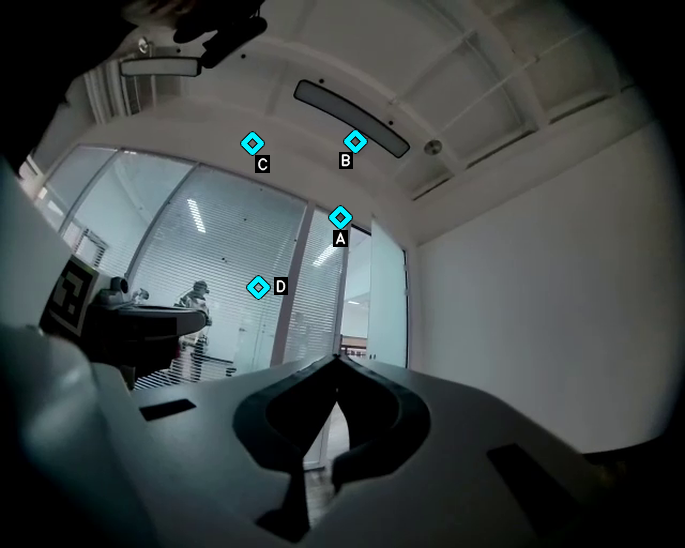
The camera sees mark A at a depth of 1.68 m.
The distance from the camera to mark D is 1.07 m.
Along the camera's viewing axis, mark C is 1.35 m out.
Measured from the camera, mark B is 1.92 m away.
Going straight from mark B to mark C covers 1.39 m.
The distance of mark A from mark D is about 1.10 m.
